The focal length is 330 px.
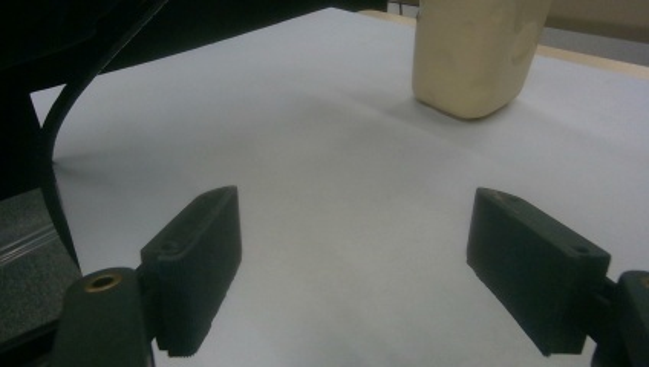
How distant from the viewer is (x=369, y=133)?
0.978 feet

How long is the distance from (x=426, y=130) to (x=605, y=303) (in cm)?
24.6

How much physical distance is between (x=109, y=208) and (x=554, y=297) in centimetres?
27.4

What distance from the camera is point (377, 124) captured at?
309 mm

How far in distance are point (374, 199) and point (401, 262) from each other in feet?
0.179

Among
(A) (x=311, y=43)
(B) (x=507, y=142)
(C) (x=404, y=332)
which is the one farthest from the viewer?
(A) (x=311, y=43)

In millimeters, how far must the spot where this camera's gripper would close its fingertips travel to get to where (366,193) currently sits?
130

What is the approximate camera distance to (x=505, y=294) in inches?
3.33

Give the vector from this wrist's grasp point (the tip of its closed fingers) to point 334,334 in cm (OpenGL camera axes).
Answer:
(-0.4, -6.9, -5.3)

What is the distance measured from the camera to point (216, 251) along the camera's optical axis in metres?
0.082

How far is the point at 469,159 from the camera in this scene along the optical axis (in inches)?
10.29

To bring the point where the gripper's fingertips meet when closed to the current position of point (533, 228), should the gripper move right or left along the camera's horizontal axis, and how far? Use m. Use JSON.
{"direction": "right", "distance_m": 0.039}

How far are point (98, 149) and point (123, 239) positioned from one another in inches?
5.30

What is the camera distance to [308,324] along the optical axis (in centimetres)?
17.0

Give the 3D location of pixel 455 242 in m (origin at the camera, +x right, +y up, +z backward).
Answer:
(0.080, -0.036, -0.203)

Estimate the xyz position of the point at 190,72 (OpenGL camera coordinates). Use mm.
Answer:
(-174, 145, -434)

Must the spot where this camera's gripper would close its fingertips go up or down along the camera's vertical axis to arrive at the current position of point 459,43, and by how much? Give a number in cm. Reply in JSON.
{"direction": "up", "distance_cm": 11.8}

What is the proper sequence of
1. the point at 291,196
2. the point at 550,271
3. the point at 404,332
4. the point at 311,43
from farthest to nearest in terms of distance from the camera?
the point at 311,43
the point at 291,196
the point at 404,332
the point at 550,271

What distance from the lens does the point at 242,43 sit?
1.664 ft

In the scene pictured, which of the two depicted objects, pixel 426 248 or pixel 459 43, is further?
pixel 459 43

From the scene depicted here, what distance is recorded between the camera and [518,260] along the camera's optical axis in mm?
80

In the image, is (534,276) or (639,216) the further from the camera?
(639,216)

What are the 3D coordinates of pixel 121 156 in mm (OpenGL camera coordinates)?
(-182, 24, -298)

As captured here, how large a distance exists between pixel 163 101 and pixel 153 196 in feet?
0.550

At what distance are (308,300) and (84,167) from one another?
240 mm

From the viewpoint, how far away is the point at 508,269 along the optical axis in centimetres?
8.3
